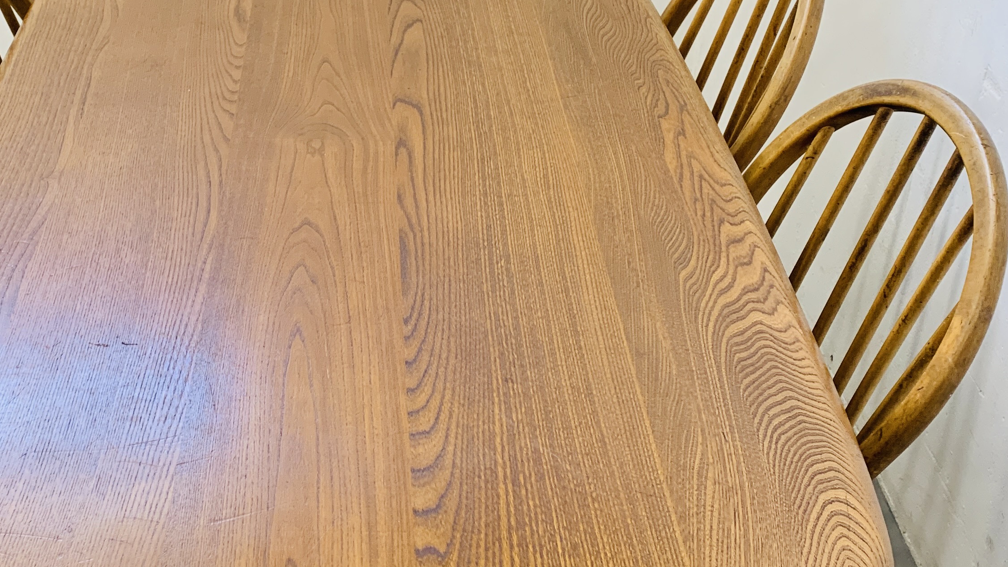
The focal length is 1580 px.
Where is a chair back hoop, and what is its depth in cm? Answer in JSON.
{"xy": [971, 232], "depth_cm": 134.7}
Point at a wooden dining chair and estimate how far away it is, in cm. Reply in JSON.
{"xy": [881, 406], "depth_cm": 138.7}
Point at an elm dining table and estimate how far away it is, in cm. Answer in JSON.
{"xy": [339, 338], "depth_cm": 126.3}
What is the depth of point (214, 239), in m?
1.374
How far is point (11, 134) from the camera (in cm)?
151.5
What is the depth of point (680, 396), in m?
1.214
